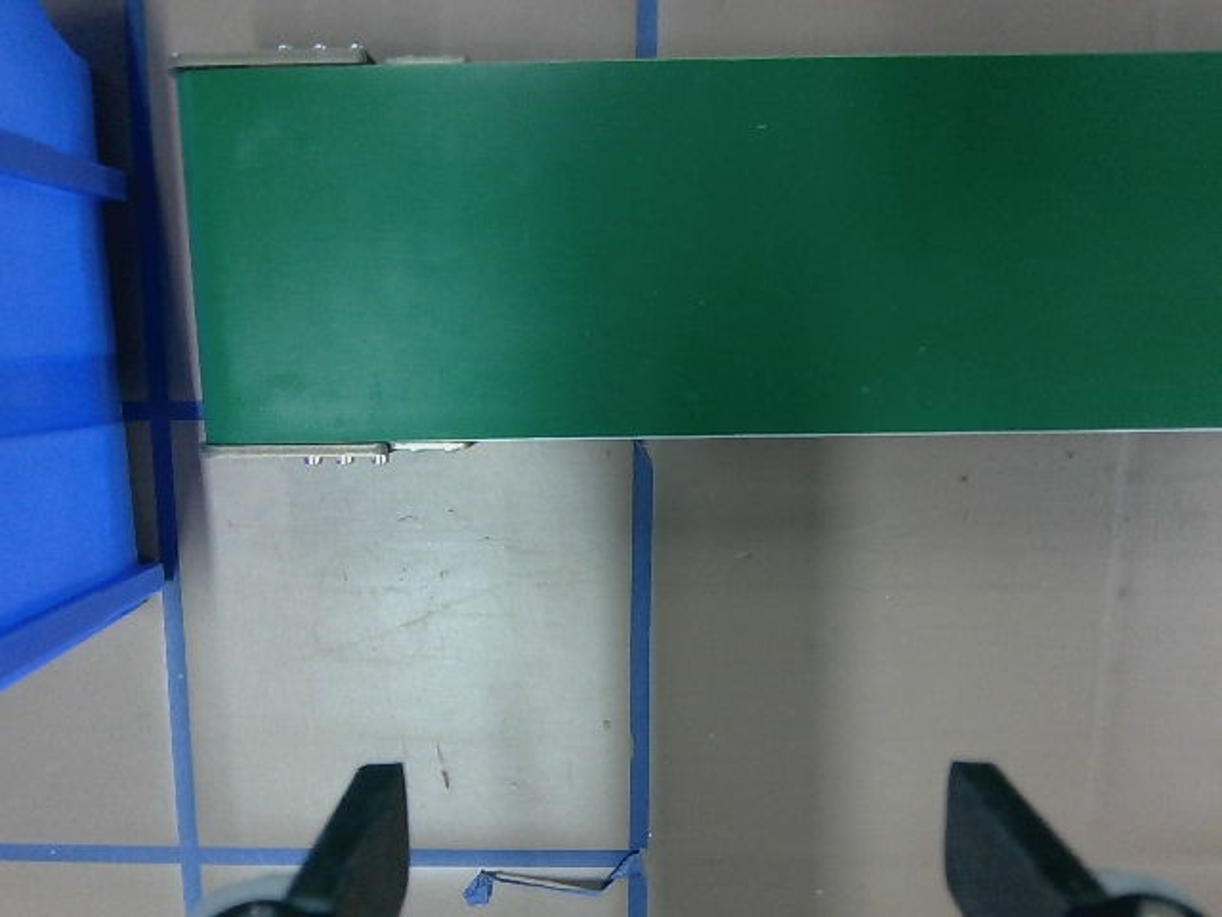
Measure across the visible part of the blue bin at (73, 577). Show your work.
Actual size ≈ 25.8 cm
Opposite edges: (81, 62), (81, 640)
Size in pixels = 640 - 62 = 578 px
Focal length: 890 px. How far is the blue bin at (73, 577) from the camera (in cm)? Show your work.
Depth = focal length · actual size / size in pixels = 890 · 25.8 / 578 = 39.7 cm
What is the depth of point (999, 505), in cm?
44.2
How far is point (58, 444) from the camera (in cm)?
38.0
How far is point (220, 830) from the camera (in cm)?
46.8
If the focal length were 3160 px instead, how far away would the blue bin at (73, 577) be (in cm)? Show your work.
Depth = focal length · actual size / size in pixels = 3160 · 25.8 / 578 = 141.1 cm
